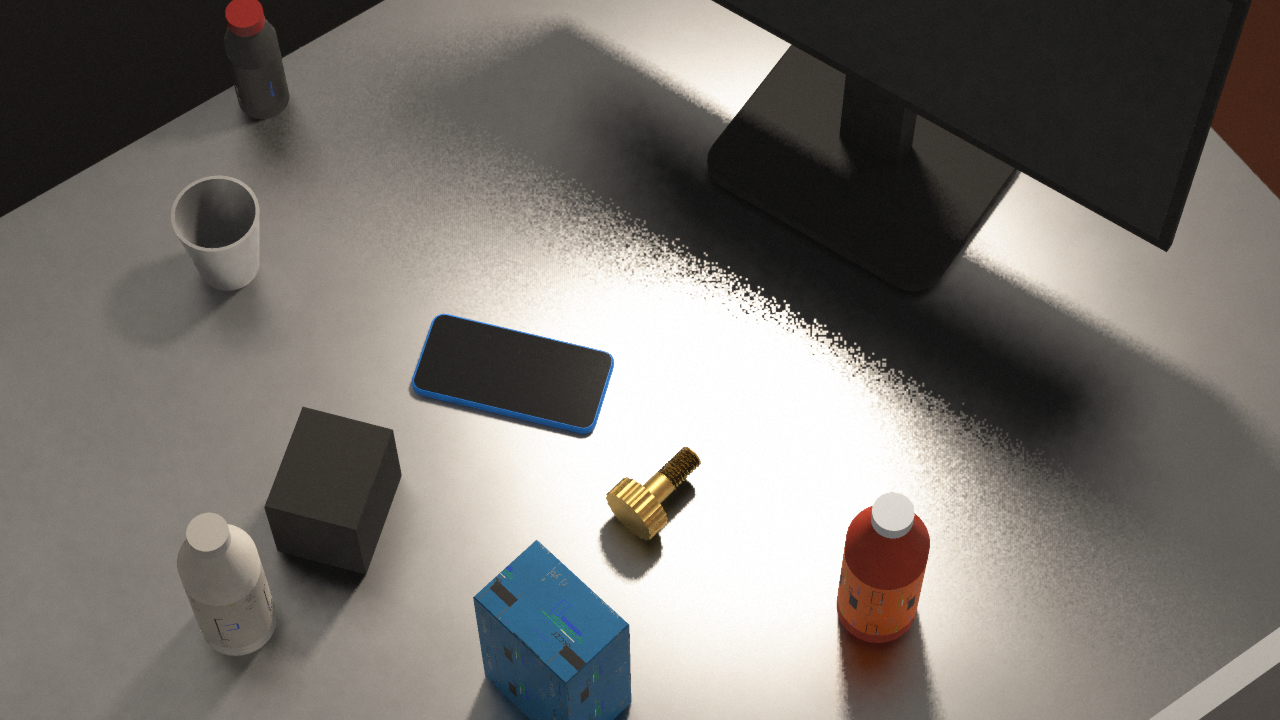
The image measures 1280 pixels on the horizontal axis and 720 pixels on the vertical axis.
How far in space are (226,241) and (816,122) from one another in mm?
493

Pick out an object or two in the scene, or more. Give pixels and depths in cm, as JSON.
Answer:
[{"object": "bottle", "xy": [226, 586], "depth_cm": 197.5}, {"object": "cup", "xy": [219, 230], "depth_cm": 223.1}]

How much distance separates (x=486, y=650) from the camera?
6.596ft

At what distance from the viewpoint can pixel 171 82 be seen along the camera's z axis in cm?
256.2

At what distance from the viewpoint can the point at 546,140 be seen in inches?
90.15

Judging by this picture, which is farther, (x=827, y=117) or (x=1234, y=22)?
(x=827, y=117)

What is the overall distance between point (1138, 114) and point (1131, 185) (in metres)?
0.089

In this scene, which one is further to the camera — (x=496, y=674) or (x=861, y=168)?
(x=861, y=168)

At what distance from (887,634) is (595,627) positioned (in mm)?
260

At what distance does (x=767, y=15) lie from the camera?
2179mm

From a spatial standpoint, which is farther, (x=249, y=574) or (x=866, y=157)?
(x=866, y=157)

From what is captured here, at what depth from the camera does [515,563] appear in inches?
76.59

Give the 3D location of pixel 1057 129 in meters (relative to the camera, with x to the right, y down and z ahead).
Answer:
(0.311, -0.172, 2.060)

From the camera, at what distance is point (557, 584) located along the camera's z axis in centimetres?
193.8

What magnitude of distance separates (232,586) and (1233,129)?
1.622 meters

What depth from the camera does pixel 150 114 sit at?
2.581 metres

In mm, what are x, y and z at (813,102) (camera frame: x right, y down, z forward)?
(144, -214, 2294)

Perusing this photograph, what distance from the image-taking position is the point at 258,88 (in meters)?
2.260
